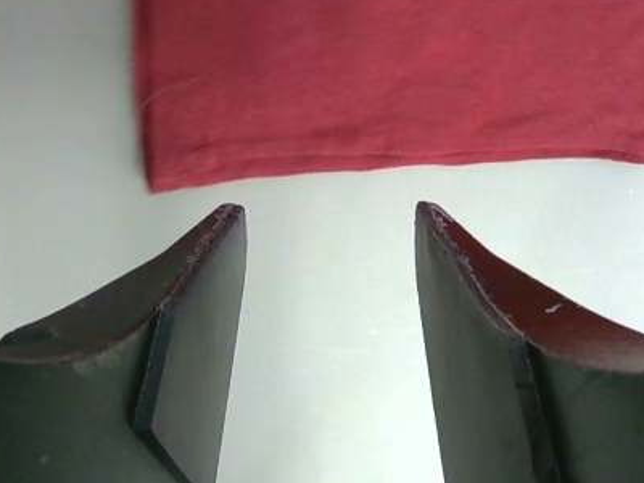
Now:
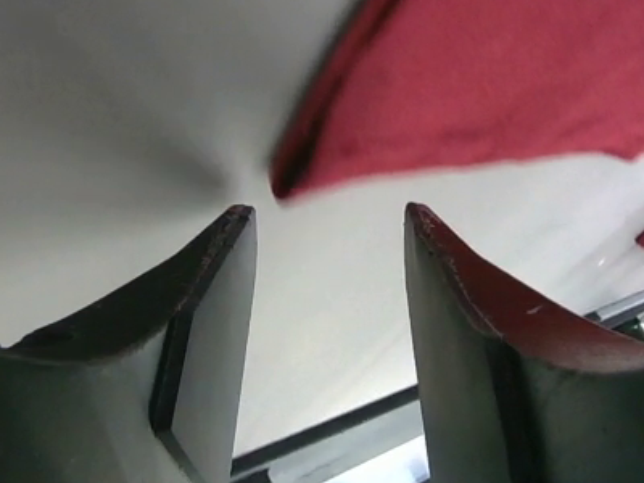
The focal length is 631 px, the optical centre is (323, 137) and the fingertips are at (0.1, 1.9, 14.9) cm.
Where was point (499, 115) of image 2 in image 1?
[375, 111]
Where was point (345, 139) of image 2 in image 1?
[191, 139]
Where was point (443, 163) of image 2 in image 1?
[333, 163]
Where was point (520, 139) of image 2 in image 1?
[418, 135]
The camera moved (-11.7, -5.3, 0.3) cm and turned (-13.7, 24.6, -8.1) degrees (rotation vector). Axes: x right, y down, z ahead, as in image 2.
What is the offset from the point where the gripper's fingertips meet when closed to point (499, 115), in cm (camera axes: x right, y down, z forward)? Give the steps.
Same point in image 1: (375, 111)
Lens distortion: small
Corrected for the turn = (375, 111) rotated by (13.7, -24.6, 8.1) degrees = (106, -65)
Shift in x = 106 - 499 = -393 px
Pixels from centre = 106 - 323 = -217 px
Depth = (focal length · move right - pixels from centre · move ahead) / shift = (631 · (-11.7) - (-217) · 0.3) / (-393) = (-7382.7 - (-65.1)) / (-393) = -7317.6 / (-393) = 18.6 cm
Right of the camera = (x - centre x) · depth / focal length = (499 - 323) · 18.6 / 631 = 5.2 cm
Down from the camera = (y - centre y) · depth / focal length = (115 - 137) · 18.6 / 631 = -0.6 cm
Offset = (right, down, depth) - fingertips = (5.2, -0.6, 18.6) - (0.1, 1.9, 14.9) = (5.1, -2.5, 3.7) cm
Would closing now pinch that exact spot? no
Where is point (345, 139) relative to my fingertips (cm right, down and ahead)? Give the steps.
Same point in image 1: (191, 139)
Lens distortion: small
Corrected for the turn = (191, 139) rotated by (13.7, -24.6, 8.1) degrees = (-141, -80)
Shift in x = -141 - 345 = -486 px
Pixels from centre = -141 - 323 = -464 px
Depth = (focal length · move right - pixels from centre · move ahead) / shift = (631 · (-11.7) - (-464) · 0.3) / (-486) = (-7382.7 - (-139.2)) / (-486) = -7243.5 / (-486) = 14.9 cm
Right of the camera = (x - centre x) · depth / focal length = (345 - 323) · 14.9 / 631 = 0.5 cm
Down from the camera = (y - centre y) · depth / focal length = (139 - 137) · 14.9 / 631 = 0.0 cm
Offset = (right, down, depth) - fingertips = (0.5, 0.0, 14.9) - (0.1, 1.9, 14.9) = (0.4, -1.9, 0.0) cm
Would closing now pinch that exact spot? maybe
